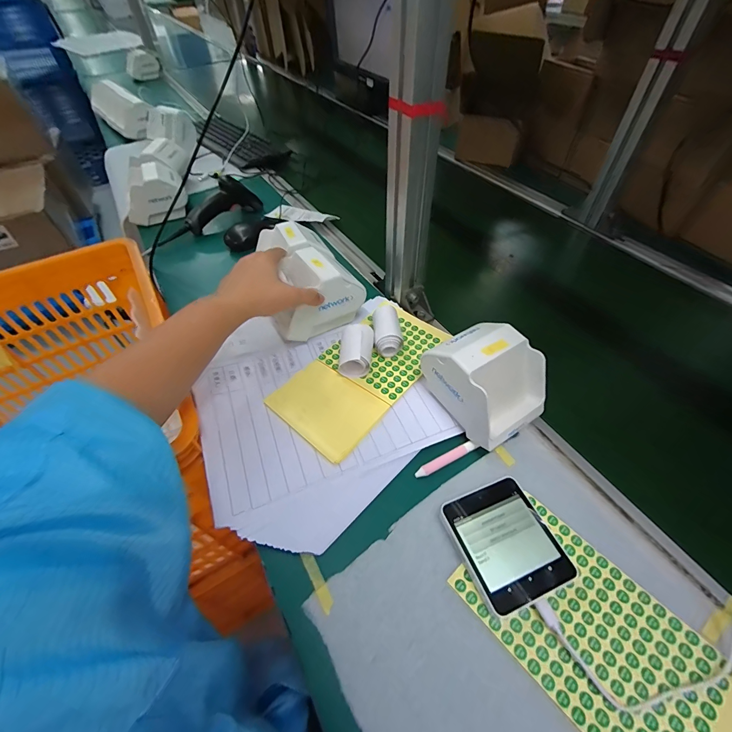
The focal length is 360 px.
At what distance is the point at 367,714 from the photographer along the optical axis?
0.262m

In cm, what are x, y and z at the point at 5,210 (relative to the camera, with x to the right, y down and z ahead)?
(-150.9, -65.0, 149.2)

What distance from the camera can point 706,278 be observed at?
605 millimetres

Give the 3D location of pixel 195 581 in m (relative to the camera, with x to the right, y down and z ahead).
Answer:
(-0.294, 0.371, 0.615)

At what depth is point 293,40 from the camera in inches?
54.00

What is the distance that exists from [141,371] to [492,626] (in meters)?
0.367

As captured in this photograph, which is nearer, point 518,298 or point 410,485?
point 410,485

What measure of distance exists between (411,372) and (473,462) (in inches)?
5.19

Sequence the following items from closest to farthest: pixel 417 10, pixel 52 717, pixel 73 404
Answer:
pixel 52 717 < pixel 73 404 < pixel 417 10

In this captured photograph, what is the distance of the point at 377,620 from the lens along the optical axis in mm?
300

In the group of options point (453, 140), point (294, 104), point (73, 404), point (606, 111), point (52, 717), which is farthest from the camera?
point (294, 104)

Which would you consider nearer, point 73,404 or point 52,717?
point 52,717

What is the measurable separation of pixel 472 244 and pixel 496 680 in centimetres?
96.6

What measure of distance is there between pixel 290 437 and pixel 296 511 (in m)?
0.084

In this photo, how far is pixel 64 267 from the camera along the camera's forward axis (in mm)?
586

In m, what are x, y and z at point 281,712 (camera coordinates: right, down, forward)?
(-0.076, 0.313, 0.322)

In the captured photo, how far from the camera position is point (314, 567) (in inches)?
12.86

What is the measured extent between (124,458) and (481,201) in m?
0.984

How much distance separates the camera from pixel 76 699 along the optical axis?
15.1 cm

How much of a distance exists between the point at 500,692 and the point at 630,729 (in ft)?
0.292

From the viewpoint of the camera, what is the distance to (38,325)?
2.066 ft

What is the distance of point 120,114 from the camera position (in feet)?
3.613

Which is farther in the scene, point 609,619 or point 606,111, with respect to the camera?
point 606,111
